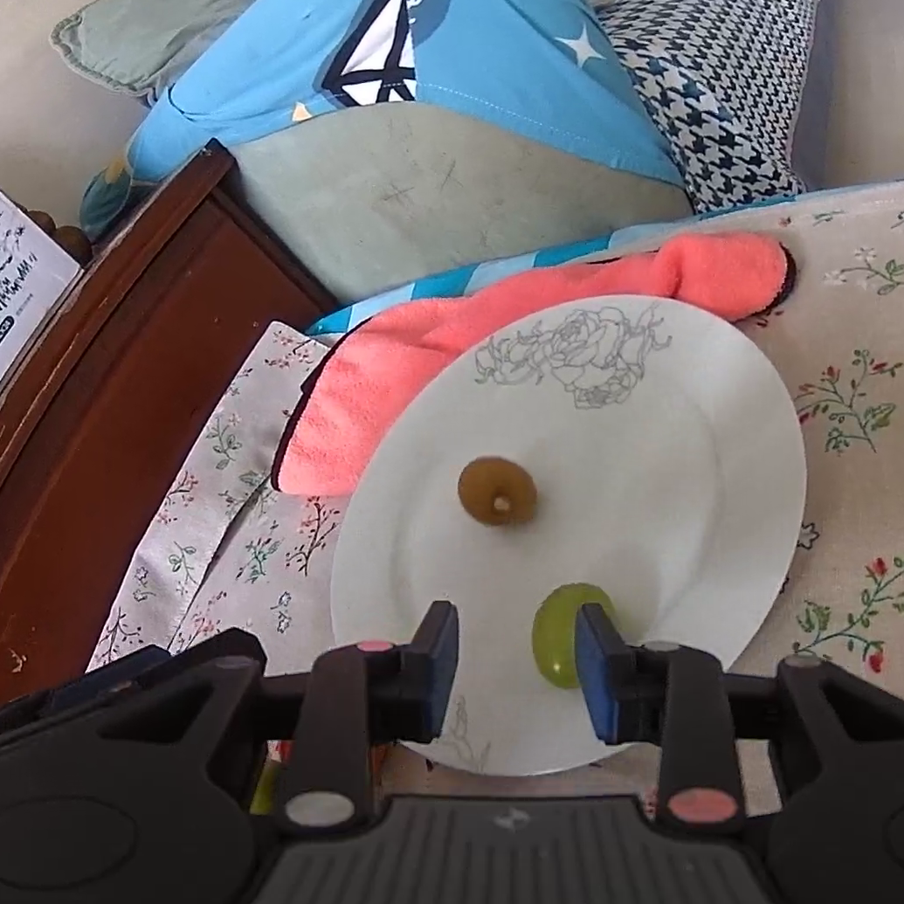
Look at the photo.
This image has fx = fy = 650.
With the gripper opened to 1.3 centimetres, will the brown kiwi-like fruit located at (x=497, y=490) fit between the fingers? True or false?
False.
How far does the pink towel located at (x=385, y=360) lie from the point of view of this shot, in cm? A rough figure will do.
Its depth is about 35 centimetres.
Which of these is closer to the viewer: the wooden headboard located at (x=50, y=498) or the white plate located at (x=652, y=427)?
Looks like the white plate.
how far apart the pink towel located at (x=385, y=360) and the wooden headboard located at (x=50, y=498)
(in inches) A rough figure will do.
About 10 inches apart.
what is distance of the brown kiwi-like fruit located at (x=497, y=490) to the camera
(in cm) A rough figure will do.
Roughly 26 centimetres from the viewpoint.
